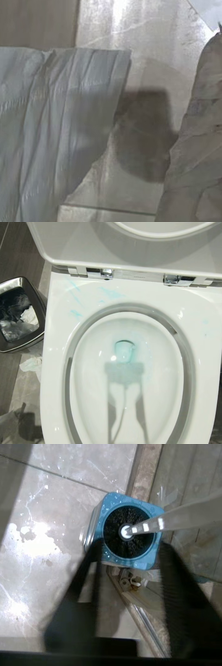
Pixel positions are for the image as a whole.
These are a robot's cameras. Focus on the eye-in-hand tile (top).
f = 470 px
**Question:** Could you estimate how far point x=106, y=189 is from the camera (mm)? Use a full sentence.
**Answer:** Relative to the camera, point x=106, y=189 sits at a depth of 647 mm.

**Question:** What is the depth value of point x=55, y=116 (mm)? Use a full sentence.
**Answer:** The camera sees point x=55, y=116 at a depth of 279 mm.

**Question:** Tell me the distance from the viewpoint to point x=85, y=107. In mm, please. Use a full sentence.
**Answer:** The depth of point x=85, y=107 is 340 mm.

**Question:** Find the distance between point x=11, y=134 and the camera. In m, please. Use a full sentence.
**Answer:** From where the picture was taken, point x=11, y=134 is about 0.221 m away.

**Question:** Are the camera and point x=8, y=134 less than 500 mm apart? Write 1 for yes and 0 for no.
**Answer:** 1

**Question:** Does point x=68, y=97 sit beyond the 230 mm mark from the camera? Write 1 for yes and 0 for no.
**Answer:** 1

